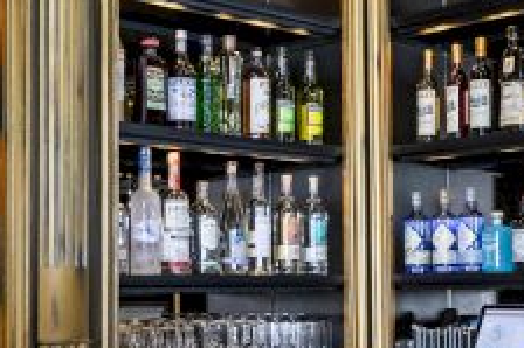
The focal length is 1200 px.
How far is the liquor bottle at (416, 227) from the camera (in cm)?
398.4
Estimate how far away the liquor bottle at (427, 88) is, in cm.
398.2
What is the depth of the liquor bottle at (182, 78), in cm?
367.0
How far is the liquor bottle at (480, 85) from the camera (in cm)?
385.9
